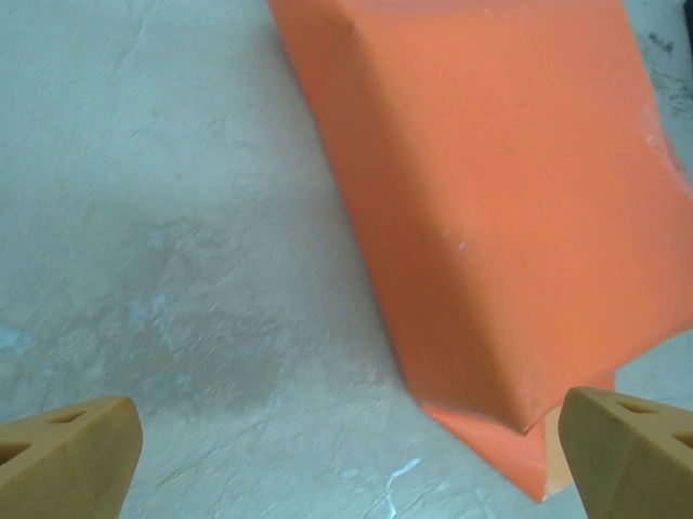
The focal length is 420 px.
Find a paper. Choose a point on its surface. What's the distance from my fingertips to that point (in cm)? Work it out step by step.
Where the fingertips would meet: at (345, 410), depth ≈ 9.4 cm
Paper: at (509, 195), depth ≈ 15.5 cm
Ahead = object depth − fingertip depth = 15.5 − 9.4 = 6.1 cm
Right of the fingertips ≈ 6.1 cm
Down from the fingertips ≈ -5.7 cm
Straight-line distance = √(ahead² + right² + down²) = √(6.1² + 6.1² + (-5.7)²) = 10.3 cm
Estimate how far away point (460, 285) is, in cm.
14.7
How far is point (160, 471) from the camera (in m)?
0.158
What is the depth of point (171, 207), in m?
0.185
